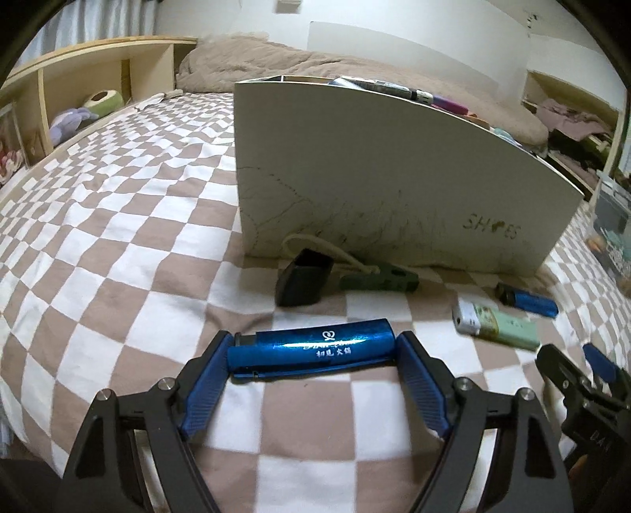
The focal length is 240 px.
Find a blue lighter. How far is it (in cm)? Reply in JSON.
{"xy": [279, 353], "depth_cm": 9.9}
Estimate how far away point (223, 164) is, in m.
0.257
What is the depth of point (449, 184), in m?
0.121
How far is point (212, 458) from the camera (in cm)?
7.0
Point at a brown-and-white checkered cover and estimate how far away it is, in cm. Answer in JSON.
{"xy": [126, 268], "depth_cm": 12.6}
